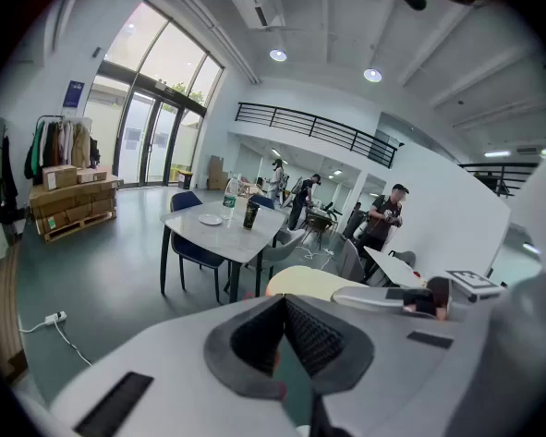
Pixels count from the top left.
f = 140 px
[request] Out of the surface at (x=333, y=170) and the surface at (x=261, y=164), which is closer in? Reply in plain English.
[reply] The closer one is the surface at (x=333, y=170).
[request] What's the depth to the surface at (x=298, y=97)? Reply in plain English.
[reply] 13.0 feet.
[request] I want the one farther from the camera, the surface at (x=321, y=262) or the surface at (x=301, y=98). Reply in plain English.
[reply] Probably the surface at (x=301, y=98).
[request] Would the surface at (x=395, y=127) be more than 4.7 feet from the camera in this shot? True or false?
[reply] True
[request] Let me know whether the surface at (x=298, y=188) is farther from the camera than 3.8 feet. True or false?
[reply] True
